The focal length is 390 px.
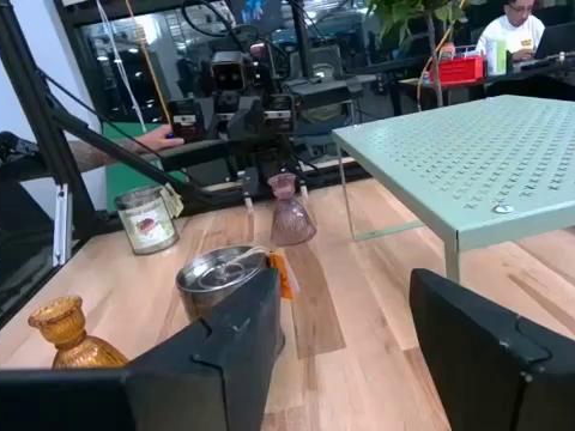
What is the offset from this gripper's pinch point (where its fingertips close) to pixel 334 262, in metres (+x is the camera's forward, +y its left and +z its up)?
(0.377, -0.042, -0.041)

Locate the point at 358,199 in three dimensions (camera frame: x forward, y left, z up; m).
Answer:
(0.662, -0.124, 0.028)

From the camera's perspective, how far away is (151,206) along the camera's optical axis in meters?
0.615

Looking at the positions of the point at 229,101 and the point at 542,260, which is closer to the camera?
the point at 542,260

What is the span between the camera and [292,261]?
508 millimetres

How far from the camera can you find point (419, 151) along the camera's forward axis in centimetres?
31.4

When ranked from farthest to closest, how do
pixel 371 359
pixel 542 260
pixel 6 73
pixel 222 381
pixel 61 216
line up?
pixel 61 216 > pixel 6 73 > pixel 542 260 > pixel 371 359 > pixel 222 381

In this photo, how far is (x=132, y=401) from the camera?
0.036 metres

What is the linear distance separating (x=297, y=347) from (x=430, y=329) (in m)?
0.285

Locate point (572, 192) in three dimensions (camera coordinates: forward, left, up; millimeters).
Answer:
(190, -148, 12)

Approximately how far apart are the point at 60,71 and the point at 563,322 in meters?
3.291

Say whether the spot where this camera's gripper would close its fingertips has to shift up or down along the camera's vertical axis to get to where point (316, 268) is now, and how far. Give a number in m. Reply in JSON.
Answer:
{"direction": "down", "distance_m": 0.047}

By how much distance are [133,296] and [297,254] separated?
21.8cm

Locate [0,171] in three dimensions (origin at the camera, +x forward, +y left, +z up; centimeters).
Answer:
(76.9, 54.3, 8.3)

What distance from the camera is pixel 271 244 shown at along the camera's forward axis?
571 millimetres

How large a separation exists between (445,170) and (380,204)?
37.0cm

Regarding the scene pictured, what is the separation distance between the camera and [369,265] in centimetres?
46.2

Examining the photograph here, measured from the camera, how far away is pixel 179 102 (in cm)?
58.1

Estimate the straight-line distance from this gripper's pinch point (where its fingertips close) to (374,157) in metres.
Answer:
0.232

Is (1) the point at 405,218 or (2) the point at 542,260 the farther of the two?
(1) the point at 405,218

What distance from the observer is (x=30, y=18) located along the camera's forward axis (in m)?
2.685

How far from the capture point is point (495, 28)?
212.7cm

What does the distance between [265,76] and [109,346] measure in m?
0.434

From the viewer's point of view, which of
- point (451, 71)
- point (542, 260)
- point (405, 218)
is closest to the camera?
point (542, 260)

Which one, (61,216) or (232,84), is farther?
(61,216)

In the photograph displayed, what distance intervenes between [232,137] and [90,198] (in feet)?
1.283

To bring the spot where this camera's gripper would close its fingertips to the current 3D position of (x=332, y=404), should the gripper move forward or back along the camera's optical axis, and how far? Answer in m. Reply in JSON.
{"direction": "forward", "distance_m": 0.182}
